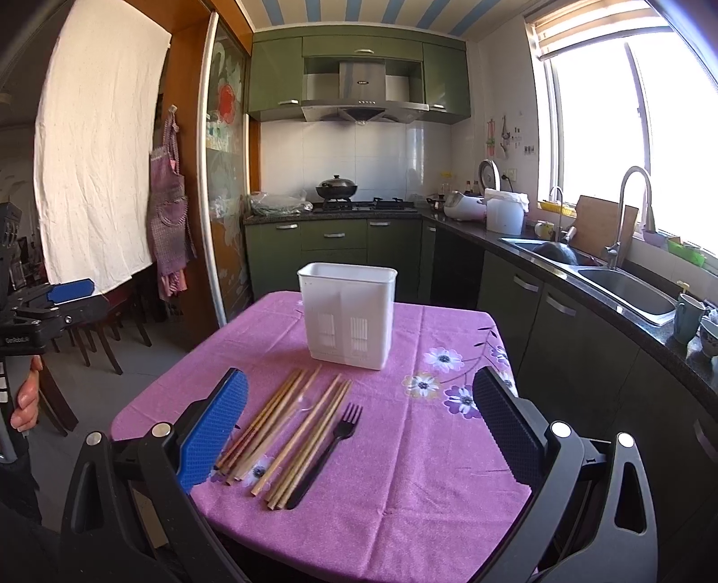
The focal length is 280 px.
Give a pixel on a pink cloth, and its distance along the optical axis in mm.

(x=426, y=471), 261 mm

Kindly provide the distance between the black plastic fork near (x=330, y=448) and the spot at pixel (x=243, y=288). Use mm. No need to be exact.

1768 mm

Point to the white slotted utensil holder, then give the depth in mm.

(x=347, y=312), 408 mm

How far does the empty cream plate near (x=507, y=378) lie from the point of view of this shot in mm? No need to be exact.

Empty cream plate not found

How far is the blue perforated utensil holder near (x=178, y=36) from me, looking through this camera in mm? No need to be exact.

Not in the image

